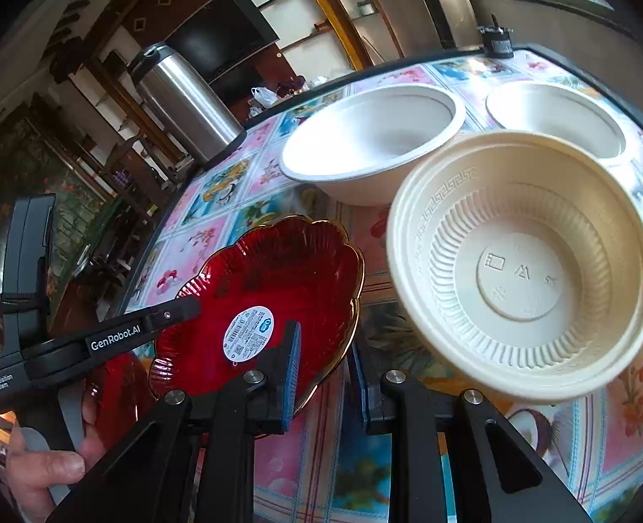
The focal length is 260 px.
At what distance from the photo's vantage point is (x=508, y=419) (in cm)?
8.3

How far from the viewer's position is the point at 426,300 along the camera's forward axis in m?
0.10

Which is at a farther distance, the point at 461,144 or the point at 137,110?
the point at 137,110

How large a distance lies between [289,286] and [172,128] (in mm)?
472

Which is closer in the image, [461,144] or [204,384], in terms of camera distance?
[461,144]

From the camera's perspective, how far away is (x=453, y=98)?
0.481ft

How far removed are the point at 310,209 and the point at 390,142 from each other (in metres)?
0.10

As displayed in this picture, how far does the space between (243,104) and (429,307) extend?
2.63 meters

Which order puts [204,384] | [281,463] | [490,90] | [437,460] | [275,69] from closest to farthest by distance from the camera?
[437,460] < [281,463] < [204,384] < [490,90] < [275,69]

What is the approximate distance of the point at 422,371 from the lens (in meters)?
0.12

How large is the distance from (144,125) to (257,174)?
9.479 feet

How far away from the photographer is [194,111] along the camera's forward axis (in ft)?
1.32

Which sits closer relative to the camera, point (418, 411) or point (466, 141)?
point (418, 411)

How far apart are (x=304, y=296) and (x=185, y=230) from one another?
28.8 cm

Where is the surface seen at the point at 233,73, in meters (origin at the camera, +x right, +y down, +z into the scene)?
(-0.798, -1.704, 1.807)

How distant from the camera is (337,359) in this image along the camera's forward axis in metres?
0.10

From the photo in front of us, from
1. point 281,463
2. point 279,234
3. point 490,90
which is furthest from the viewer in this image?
point 490,90

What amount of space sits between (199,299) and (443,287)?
0.17 meters

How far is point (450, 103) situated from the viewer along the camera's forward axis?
0.15 m

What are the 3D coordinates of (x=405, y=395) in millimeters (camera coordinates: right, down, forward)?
(25, 40, 67)

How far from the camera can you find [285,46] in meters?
1.63

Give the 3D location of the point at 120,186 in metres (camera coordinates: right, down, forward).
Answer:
(-1.028, -0.389, 0.994)

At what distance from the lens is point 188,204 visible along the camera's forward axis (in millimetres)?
421
